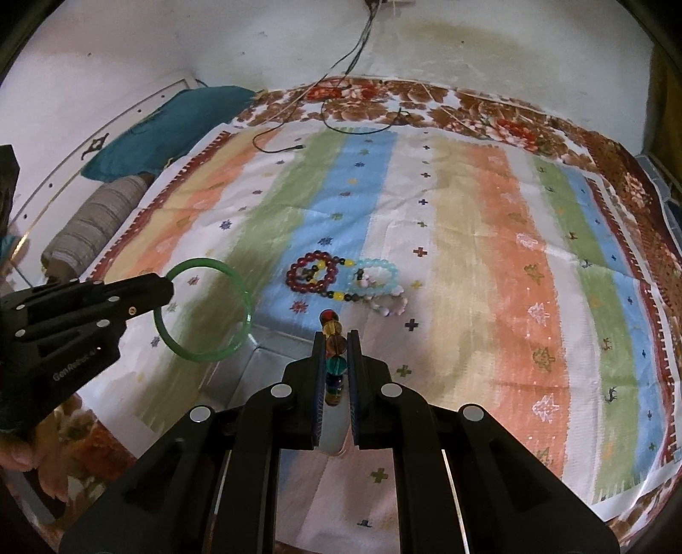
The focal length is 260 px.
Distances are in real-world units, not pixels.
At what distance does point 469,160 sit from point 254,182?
0.49 m

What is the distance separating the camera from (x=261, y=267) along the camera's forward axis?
0.38m

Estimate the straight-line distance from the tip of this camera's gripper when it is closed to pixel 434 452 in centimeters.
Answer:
8.2

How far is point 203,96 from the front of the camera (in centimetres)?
73.6

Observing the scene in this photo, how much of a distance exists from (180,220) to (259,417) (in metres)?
0.54

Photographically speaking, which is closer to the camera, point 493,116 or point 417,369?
point 417,369

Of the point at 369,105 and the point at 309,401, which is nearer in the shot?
the point at 309,401

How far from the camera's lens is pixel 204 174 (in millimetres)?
585

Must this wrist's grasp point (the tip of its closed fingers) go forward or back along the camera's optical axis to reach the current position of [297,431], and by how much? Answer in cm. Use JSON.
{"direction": "back", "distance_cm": 6.7}

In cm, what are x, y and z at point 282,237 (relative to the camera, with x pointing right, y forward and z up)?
(-9.2, 40.8, 6.6)

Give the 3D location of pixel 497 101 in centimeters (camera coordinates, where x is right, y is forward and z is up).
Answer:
(55.3, 63.9, 62.5)

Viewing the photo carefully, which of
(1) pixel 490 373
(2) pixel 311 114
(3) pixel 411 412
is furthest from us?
(2) pixel 311 114

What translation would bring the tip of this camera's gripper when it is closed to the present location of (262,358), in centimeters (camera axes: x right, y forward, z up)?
(-9.2, 15.8, -5.6)

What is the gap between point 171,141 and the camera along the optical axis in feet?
2.06

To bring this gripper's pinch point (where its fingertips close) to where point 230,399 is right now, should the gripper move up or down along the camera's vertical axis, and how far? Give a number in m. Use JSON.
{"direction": "down", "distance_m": 0.101}

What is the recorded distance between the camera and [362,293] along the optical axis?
1.093ft

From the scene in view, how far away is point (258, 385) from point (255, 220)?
0.932 feet

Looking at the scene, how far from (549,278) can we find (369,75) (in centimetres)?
90.6

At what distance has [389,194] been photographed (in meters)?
0.45

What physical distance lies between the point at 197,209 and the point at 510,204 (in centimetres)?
64.0

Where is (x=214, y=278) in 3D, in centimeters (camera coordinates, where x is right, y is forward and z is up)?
(-19.0, 36.5, 0.0)

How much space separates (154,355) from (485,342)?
1.428ft

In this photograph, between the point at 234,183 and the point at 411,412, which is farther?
the point at 234,183

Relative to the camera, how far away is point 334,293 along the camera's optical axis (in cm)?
33.8

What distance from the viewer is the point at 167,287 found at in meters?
0.14

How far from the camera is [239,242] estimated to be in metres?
0.41

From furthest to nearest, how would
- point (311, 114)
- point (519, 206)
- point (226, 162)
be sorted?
point (311, 114)
point (226, 162)
point (519, 206)
